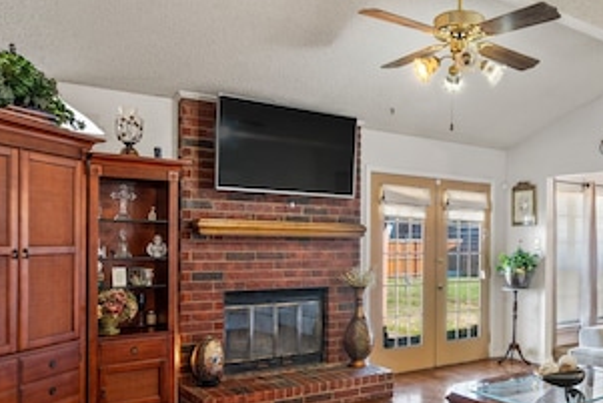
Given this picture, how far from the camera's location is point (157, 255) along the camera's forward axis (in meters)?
4.54

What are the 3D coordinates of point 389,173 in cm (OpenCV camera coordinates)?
(86, -26, 573)

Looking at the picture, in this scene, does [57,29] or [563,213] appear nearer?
[57,29]

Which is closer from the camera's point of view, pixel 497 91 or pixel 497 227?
pixel 497 91

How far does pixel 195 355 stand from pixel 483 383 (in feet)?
7.63

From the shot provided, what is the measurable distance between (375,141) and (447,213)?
43.2 inches

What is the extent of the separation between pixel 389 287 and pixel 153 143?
2412mm

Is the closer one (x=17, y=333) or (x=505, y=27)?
(x=505, y=27)

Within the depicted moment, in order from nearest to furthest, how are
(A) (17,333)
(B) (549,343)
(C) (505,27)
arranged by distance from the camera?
(C) (505,27)
(A) (17,333)
(B) (549,343)

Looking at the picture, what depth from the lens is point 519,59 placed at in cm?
317

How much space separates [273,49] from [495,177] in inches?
120

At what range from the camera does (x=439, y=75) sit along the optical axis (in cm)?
478

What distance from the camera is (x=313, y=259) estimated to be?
5.32 m

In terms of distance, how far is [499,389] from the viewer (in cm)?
295

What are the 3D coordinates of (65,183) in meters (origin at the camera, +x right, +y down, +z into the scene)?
(-1.35, -0.09, 4.00)

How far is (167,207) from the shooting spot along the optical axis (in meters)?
4.51

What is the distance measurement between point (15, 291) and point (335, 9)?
247 centimetres

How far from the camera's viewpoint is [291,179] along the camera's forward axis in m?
5.09

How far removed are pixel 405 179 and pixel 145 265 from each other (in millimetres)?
2478

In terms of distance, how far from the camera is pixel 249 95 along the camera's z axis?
4946 millimetres

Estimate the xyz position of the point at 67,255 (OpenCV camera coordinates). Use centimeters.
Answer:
(-135, 34, 399)

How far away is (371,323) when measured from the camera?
5613 mm

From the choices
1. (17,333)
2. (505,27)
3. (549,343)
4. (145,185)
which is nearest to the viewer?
(505,27)
